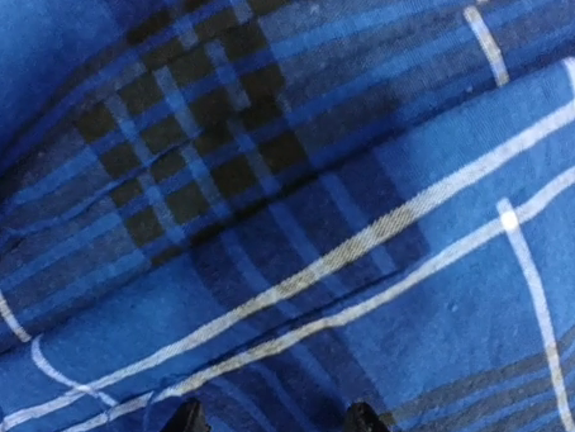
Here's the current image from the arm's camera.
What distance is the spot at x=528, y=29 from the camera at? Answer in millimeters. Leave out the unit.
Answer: 72
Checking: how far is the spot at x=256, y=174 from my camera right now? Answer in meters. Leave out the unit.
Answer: 0.081
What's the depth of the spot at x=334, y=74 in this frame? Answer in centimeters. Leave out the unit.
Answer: 7.5
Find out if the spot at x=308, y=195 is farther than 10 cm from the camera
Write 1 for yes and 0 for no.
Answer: 0
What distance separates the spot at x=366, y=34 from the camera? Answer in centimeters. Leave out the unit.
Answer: 7.2
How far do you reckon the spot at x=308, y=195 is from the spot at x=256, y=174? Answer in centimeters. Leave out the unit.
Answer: 1.1
